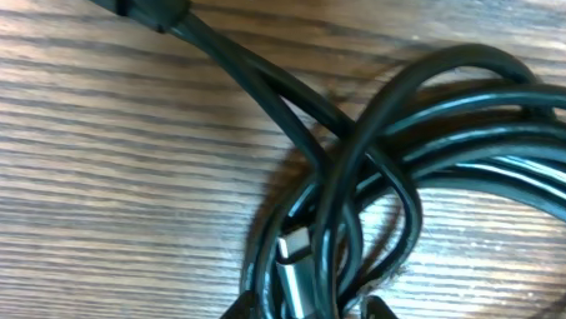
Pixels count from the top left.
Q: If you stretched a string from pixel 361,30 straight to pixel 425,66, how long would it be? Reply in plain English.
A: About 1.6cm apart.
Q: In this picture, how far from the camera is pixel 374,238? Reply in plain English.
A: Somewhere near 11.7cm.
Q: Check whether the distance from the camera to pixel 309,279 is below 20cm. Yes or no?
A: Yes
